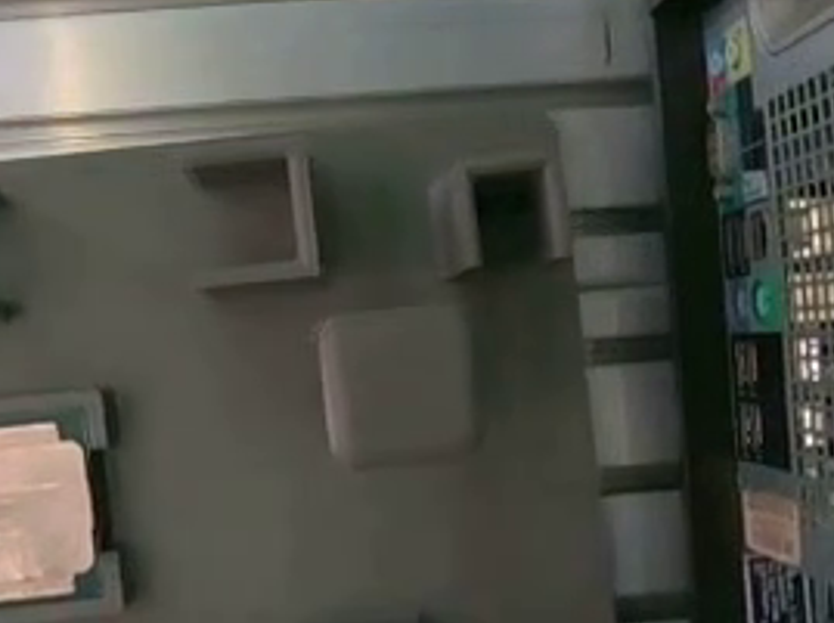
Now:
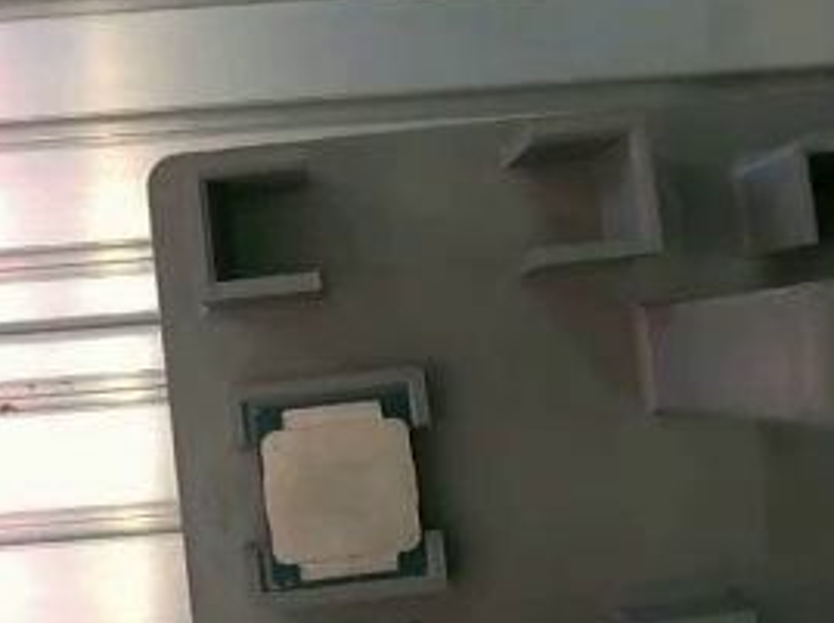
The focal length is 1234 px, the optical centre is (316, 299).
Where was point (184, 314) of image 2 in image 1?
out of view
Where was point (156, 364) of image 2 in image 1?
out of view
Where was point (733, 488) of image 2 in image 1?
[426, 510]
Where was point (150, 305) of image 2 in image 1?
out of view
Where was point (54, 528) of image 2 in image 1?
out of view
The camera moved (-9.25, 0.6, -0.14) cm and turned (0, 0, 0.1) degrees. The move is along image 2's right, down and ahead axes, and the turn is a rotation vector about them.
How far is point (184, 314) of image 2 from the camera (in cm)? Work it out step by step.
Same point in image 1: out of view, so can't triangulate
Depth ≈ 36.7 cm
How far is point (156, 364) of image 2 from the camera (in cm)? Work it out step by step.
Same point in image 1: out of view, so can't triangulate
Depth ≈ 37.2 cm
